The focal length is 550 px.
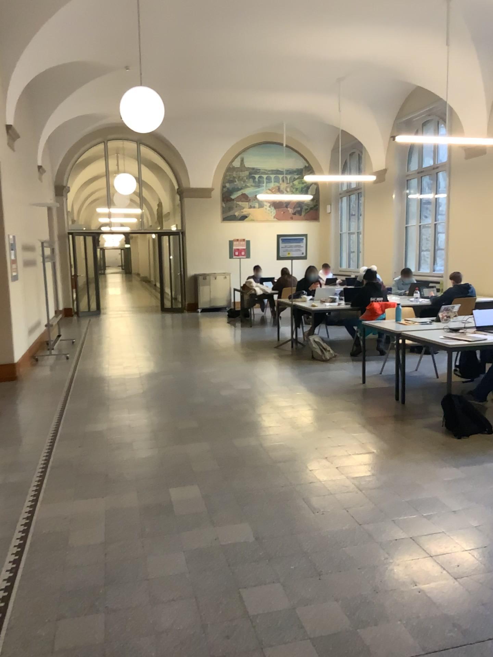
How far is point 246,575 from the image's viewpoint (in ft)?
8.56

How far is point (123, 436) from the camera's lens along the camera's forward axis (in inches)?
180

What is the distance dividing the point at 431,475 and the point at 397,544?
100 cm

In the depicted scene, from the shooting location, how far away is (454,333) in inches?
190

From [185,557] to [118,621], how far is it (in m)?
0.53

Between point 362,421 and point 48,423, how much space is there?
9.15ft

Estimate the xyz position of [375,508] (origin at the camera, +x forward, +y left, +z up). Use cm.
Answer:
(327, -77, -111)

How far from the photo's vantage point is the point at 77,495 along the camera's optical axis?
351cm

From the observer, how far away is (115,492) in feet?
11.6

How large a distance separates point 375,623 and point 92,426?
10.5 feet

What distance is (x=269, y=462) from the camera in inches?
158

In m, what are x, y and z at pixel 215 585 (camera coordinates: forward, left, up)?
(2.54, 0.14, -1.22)

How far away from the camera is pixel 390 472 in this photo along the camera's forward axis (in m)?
3.79

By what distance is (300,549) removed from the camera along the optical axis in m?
2.82

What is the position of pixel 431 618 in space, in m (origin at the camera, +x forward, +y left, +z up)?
(2.30, -0.78, -1.25)

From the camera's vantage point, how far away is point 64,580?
2.61 metres
